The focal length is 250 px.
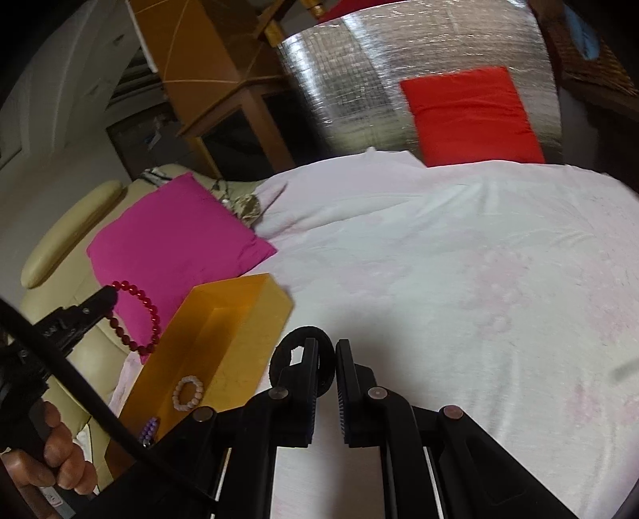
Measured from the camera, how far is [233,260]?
481 millimetres

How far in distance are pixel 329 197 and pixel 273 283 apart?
1.003ft

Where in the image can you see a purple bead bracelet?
(148, 429)

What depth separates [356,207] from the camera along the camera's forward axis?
1.633 ft

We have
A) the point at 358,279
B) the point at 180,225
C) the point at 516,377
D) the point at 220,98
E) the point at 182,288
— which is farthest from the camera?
the point at 220,98

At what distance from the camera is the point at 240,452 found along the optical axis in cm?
5.0

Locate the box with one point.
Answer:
(239,319)

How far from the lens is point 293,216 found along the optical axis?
1.867 feet

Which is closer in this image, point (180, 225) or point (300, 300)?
point (300, 300)

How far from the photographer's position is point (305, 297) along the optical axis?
1.151 ft

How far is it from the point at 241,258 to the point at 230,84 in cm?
67.8

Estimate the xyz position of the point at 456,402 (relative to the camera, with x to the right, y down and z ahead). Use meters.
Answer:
(0.114, 0.103, 0.169)

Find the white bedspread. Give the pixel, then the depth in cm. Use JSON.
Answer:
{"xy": [459, 288], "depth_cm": 25.2}

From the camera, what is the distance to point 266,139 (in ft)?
2.501

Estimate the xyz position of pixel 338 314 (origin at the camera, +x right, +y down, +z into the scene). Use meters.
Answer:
(0.019, 0.041, 0.303)

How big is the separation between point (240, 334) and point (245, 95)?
0.812 meters

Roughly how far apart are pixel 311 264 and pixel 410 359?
241 mm

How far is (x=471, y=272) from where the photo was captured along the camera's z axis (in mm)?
259

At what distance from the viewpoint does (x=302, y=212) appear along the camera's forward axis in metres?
0.558

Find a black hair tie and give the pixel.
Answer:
(297, 339)

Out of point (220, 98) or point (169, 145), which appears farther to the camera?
point (169, 145)

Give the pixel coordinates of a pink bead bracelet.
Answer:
(187,393)
